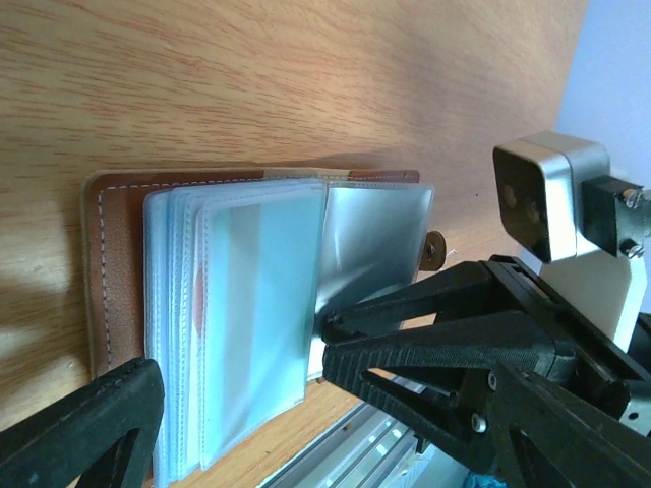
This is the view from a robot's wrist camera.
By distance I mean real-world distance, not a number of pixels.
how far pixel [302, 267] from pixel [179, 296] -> 5.2 centimetres
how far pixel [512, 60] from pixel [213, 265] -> 33.0 centimetres
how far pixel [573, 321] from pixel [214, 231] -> 13.8 centimetres
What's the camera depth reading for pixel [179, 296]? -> 10.5 centimetres
